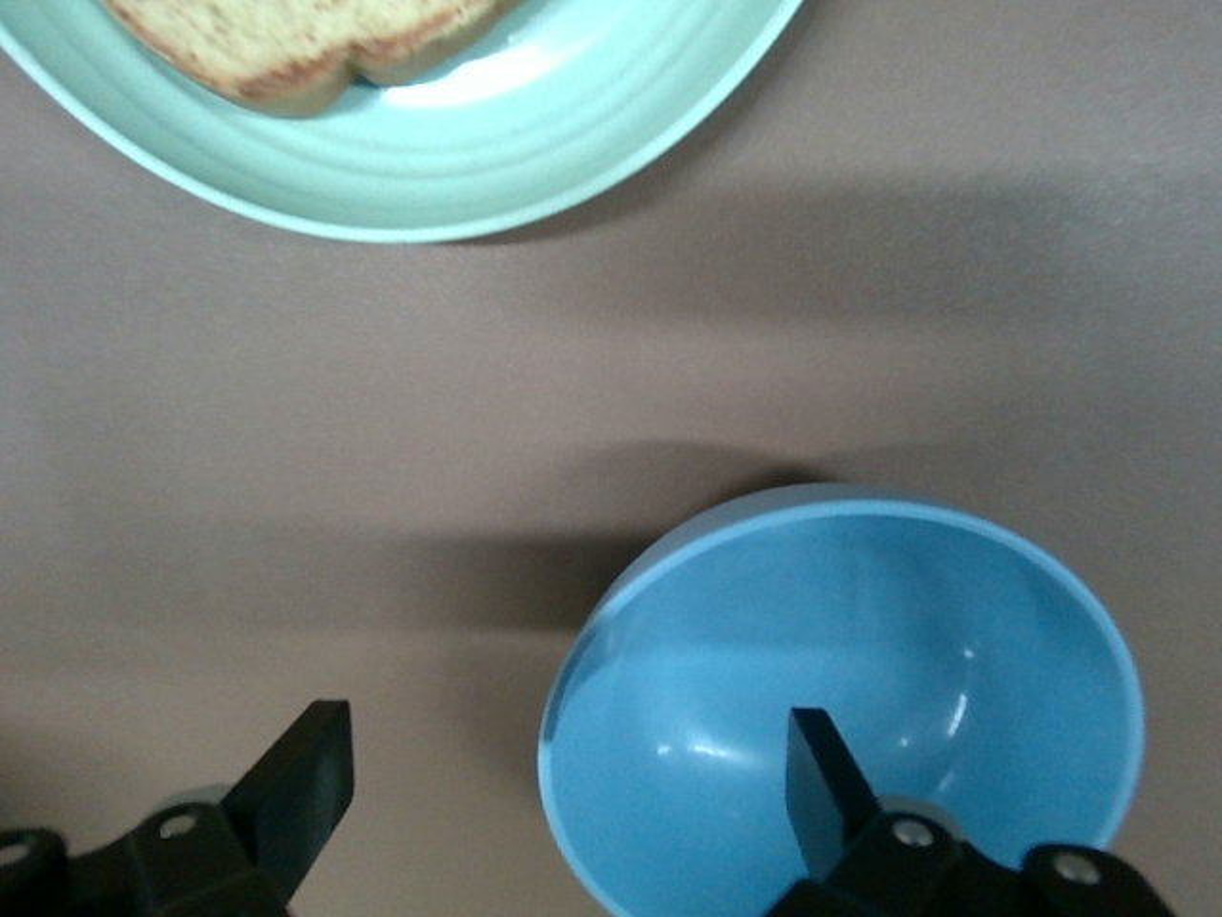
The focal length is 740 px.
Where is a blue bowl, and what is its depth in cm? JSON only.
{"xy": [974, 677], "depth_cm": 19.9}
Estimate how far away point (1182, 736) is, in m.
0.23
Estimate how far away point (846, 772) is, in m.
0.12
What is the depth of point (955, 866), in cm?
9.9
